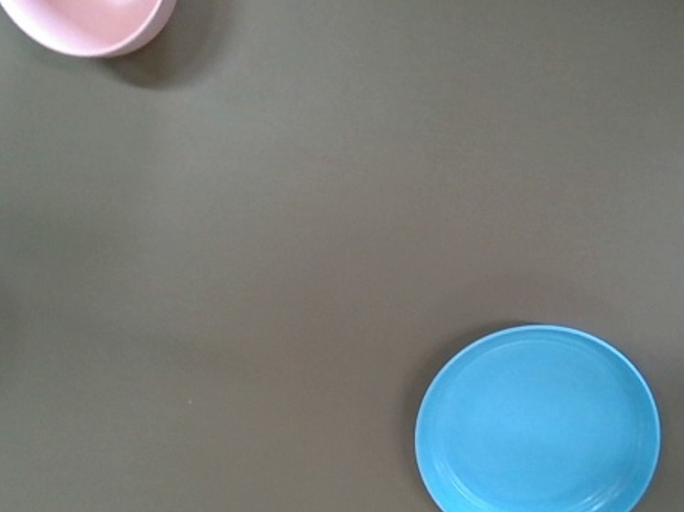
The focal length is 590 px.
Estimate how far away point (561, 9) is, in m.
0.430
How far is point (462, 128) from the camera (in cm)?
45.5
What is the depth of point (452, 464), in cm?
51.4
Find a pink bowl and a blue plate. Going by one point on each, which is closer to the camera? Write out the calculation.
Pink bowl: pixel (76, 14), depth ~ 44.9 cm
Blue plate: pixel (540, 420), depth ~ 50.0 cm
Compare the depths: 44.9 < 50.0
Closer: pink bowl
